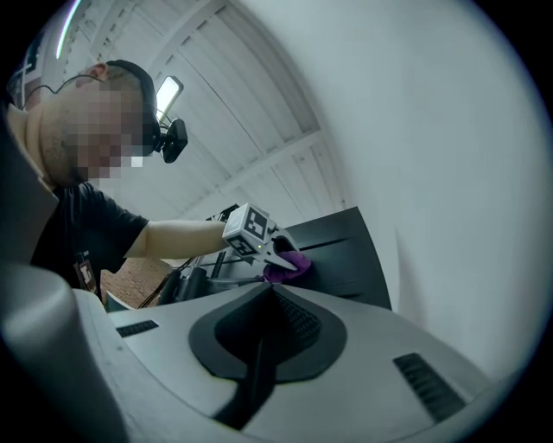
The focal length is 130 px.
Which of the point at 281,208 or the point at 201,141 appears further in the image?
the point at 281,208

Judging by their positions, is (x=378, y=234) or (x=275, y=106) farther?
(x=275, y=106)

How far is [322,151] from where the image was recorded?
125.7 centimetres

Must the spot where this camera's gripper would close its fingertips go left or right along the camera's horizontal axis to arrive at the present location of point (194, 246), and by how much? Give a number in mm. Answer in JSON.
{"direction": "left", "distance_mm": 177}

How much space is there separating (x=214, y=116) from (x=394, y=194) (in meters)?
1.537

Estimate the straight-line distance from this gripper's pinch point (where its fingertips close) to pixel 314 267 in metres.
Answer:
0.234

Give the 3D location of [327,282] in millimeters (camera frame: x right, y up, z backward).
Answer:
(118, -140, -264)

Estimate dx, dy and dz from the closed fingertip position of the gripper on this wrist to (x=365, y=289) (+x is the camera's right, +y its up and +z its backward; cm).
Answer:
(18.9, -8.8, -11.0)

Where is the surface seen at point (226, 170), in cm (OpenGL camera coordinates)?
(-59.5, 61.4, -148.9)

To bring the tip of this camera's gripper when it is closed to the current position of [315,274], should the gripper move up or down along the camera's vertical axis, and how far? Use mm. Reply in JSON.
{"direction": "down", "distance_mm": 78}

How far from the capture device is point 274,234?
0.303 metres

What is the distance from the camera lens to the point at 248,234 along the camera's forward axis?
225mm

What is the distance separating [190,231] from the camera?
265mm

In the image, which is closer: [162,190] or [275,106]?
[275,106]

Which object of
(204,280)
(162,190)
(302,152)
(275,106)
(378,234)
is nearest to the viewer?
(204,280)

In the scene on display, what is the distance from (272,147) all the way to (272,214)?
992 mm

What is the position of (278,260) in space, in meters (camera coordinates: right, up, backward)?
(0.007, -0.089, -0.285)

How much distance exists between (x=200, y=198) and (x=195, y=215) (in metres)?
0.477

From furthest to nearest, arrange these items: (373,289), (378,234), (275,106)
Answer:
1. (275,106)
2. (378,234)
3. (373,289)

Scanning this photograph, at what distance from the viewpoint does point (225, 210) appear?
23.30 inches

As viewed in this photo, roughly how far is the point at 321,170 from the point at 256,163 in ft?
2.485

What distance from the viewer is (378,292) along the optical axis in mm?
199

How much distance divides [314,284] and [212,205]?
2.043 metres

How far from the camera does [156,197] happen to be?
74.63 inches

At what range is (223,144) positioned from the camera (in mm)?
1250

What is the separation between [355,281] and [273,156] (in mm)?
1336

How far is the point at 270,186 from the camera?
1633mm
